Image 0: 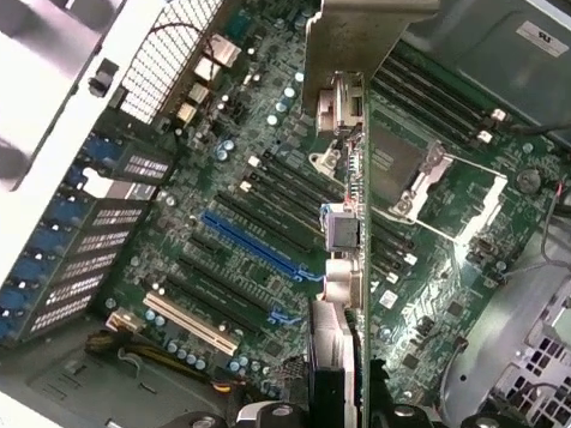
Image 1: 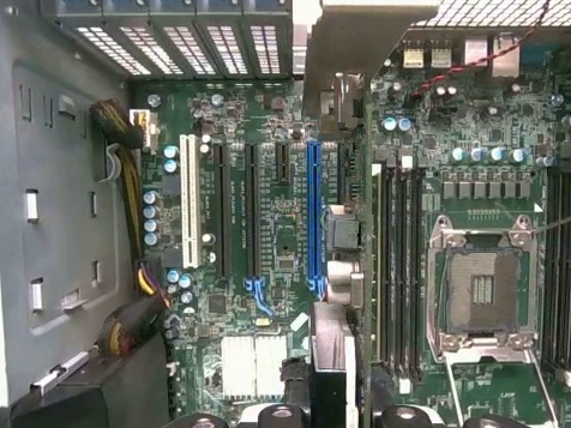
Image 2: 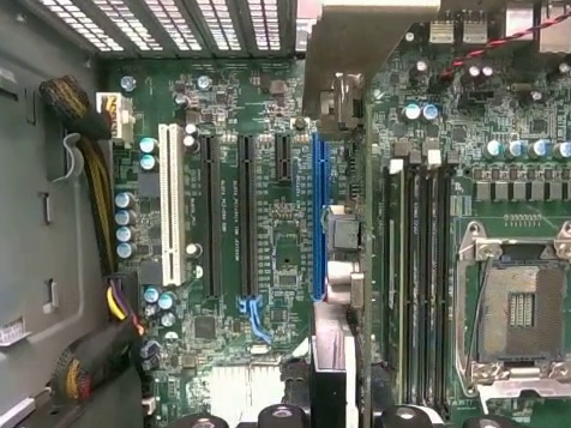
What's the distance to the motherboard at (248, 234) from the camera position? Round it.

27 centimetres.

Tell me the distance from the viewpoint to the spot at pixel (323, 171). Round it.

26 centimetres.

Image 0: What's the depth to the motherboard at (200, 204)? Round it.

40 centimetres.

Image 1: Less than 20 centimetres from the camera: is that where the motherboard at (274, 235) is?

No.

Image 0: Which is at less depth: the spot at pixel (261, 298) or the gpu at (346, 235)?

The gpu at (346, 235).

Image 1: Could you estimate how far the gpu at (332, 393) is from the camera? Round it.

11 centimetres.

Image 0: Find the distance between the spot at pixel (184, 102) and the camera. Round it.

38 centimetres.

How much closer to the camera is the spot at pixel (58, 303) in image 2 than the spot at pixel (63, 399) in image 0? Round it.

6 centimetres.

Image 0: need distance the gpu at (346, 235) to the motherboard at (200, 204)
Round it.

28 centimetres.

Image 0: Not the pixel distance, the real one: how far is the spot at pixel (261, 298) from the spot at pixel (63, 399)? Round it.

17 centimetres.

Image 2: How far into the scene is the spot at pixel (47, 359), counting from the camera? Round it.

20 centimetres.

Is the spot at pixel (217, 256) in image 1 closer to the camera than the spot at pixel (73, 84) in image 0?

Yes.

